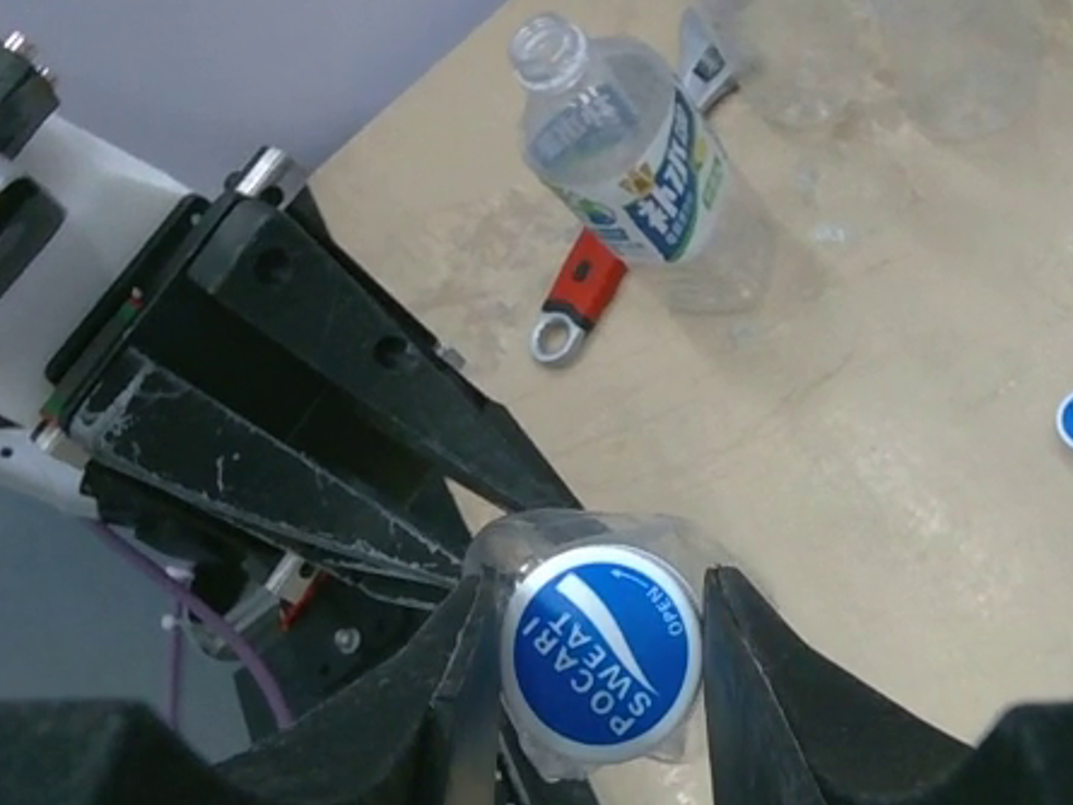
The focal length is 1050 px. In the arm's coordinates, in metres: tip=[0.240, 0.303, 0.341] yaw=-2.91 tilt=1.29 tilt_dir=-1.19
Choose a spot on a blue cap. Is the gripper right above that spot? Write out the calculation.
Blue cap: pixel (604, 642)
Spot straight below the gripper: (604, 593)
Offset right in the image ≈ 0.003 m
Offset up in the image ≈ -0.009 m
Image right, in the arm's axes = (cos(yaw), sin(yaw)) = (cos(-2.91), sin(-2.91)) = (-0.973, -0.230)
Image up, in the arm's axes = (-sin(yaw), cos(yaw)) = (0.230, -0.973)
Move = offset right · image right + offset up · image up = 0.003 · (-0.973, -0.230) + (-0.009) · (0.230, -0.973) = (-0.005, 0.008) m
New position = tip + move = (0.240, 0.303) + (-0.005, 0.008) = (0.235, 0.311) m
Distance to move = √((-0.005)² + 0.008²) = 0.009 m
Lined up (within 0.02 m)? 0.009 < 0.02, so yes
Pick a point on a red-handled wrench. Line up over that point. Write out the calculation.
Red-handled wrench: pixel (575, 295)
Spot straight below the gripper: (604, 593)
Offset right in the image ≈ -0.177 m
Offset up in the image ≈ 0.267 m
Image right, in the arm's axes = (cos(yaw), sin(yaw)) = (cos(-2.91), sin(-2.91)) = (-0.973, -0.230)
Image up, in the arm's axes = (-sin(yaw), cos(yaw)) = (0.230, -0.973)
Move = offset right · image right + offset up · image up = -0.177 · (-0.973, -0.230) + 0.267 · (0.230, -0.973) = (0.234, -0.219) m
New position = tip + move = (0.240, 0.303) + (0.234, -0.219) = (0.474, 0.084) m
Distance to move = √(0.234² + (-0.219)²) = 0.320 m
Lined up before moving (within 0.02 m)? 0.320 ≥ 0.02, so no
